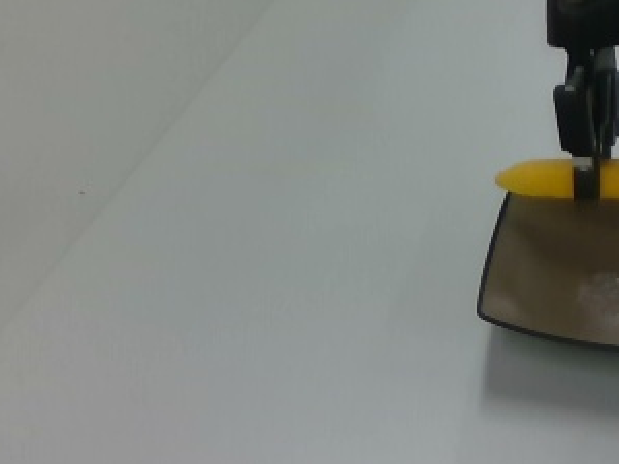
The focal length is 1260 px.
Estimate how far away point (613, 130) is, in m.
1.08
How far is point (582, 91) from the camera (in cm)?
99.6
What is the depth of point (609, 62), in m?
1.06
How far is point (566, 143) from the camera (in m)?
1.03
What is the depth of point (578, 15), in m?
1.01
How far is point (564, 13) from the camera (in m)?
1.02
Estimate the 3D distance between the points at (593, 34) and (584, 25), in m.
0.009
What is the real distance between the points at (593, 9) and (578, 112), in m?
0.08
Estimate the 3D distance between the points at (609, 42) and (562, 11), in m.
0.05
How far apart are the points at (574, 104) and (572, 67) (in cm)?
3.6
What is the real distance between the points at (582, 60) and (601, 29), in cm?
2.8
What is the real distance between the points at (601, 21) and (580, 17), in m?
0.02
